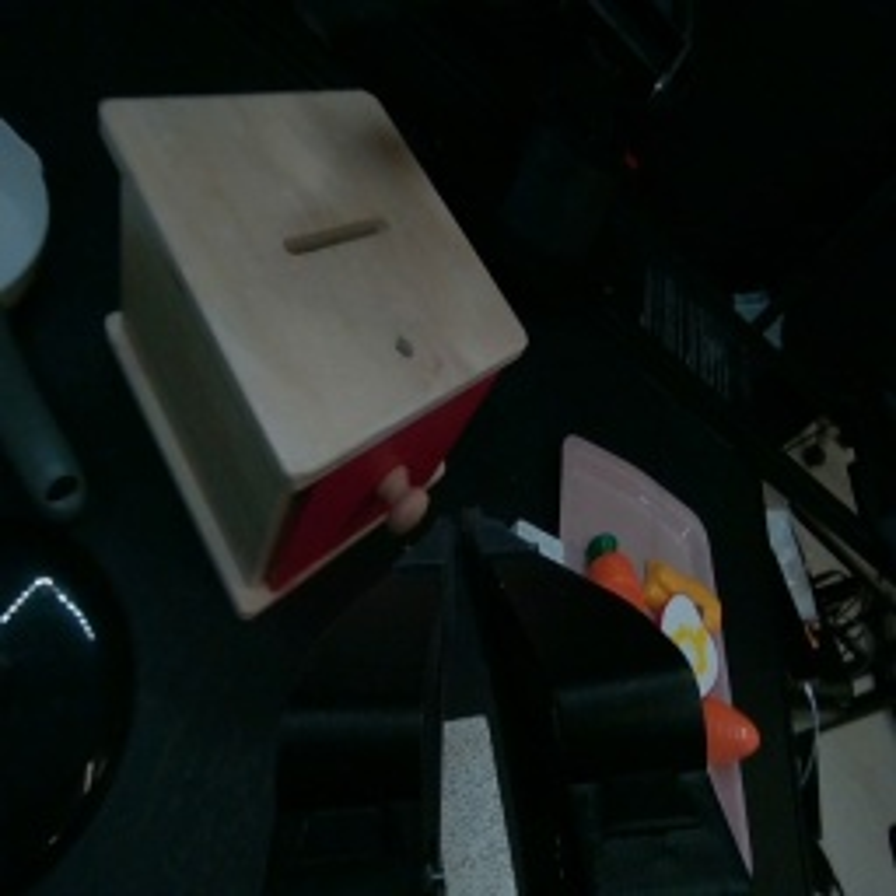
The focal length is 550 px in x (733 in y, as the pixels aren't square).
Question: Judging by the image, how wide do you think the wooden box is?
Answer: About 6.3 inches.

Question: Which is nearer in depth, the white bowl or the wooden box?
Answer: The wooden box is closer to the camera.

